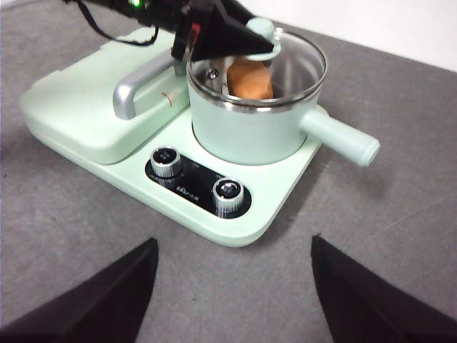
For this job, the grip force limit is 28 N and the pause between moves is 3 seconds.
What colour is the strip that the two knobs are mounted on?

The strip behind the knobs is black.

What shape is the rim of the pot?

Round, like a circle

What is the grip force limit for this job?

28 N

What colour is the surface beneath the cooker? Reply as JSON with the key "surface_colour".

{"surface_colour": "dark grey"}

How far would the fingers have to move in a straight line to touch the spot seen at (250, 78)?

Right now, the spot seen at (250, 78) is 27.1 cm from the gripper tips.

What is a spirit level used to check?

A spirit level is used to check whether a surface is perfectly horizontal or vertical.

